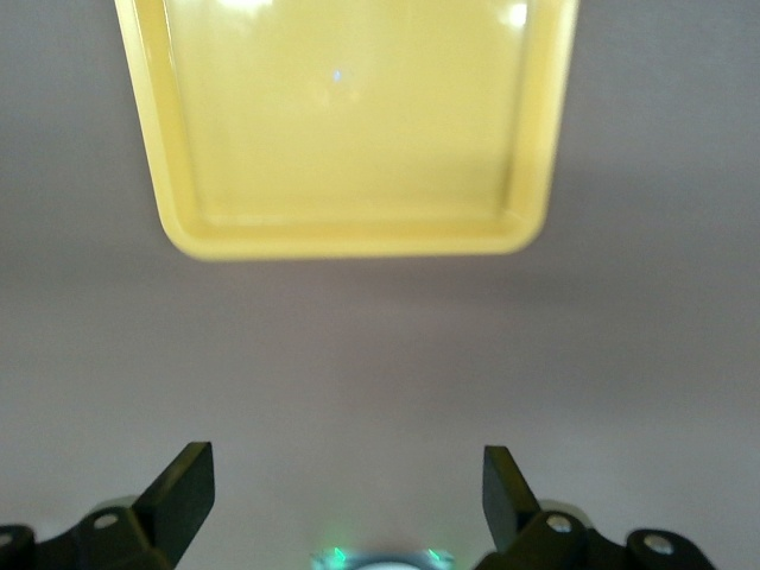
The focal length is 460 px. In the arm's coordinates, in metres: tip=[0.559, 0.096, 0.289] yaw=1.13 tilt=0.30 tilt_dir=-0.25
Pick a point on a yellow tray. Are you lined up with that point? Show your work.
Yellow tray: at (315, 127)
Going straight down, the gripper lands at: (349, 229)
Offset right in the image ≈ -0.026 m
Offset up in the image ≈ 0.087 m
Image right, in the arm's axes = (cos(yaw), sin(yaw)) = (cos(1.13), sin(1.13)) = (0.427, 0.904)
Image up, in the arm's axes = (-sin(yaw), cos(yaw)) = (-0.904, 0.427)
Move = offset right × image right + offset up × image up = -0.026 × (0.427, 0.904) + 0.087 × (-0.904, 0.427) = (-0.090, 0.014) m
Goal = tip + move = (0.559, 0.096) + (-0.090, 0.014) = (0.469, 0.110) m
Distance to move = √((-0.090)² + 0.014²) = 0.091 m
Lined up (within 0.02 m)? 0.091 ≥ 0.02, so no
